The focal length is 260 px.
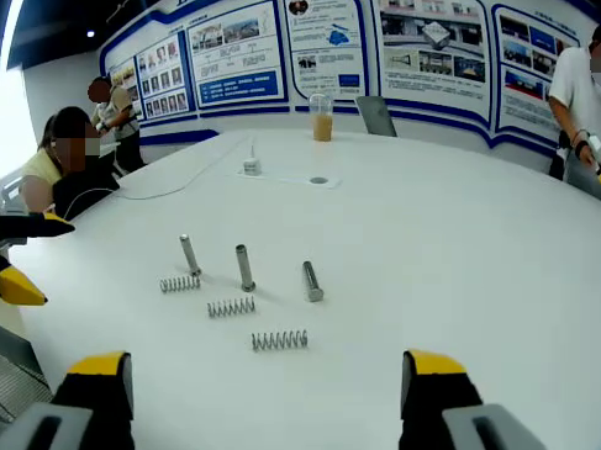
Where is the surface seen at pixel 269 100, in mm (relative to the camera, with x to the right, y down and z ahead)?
(-274, -1225, 2330)

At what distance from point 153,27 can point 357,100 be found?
3154 millimetres

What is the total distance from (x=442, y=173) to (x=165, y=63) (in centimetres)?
337.7

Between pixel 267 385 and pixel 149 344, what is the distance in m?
0.132

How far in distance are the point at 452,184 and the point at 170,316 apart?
637mm

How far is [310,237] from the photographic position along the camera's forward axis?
0.383 metres

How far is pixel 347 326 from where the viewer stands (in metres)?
0.244

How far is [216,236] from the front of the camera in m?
0.395

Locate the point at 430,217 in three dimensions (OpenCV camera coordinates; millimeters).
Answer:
(231, -14, 421)

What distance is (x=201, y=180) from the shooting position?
62.5 centimetres

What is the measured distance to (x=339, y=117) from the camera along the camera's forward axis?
2.153m

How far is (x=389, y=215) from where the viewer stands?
431mm

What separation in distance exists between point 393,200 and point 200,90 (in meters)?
2.879

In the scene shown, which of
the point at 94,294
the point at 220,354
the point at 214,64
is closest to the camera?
the point at 220,354

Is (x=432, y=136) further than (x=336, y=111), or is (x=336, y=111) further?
(x=336, y=111)

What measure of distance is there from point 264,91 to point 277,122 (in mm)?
341

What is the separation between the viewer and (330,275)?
310 mm

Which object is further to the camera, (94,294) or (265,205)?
(265,205)

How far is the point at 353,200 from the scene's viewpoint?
486 mm

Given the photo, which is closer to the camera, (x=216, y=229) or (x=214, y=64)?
(x=216, y=229)

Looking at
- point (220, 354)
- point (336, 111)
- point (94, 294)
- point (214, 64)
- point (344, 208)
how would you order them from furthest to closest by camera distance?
point (214, 64) → point (336, 111) → point (344, 208) → point (94, 294) → point (220, 354)

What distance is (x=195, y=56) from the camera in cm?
231.3

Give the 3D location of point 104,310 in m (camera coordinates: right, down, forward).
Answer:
(-0.248, 0.109, 0.249)
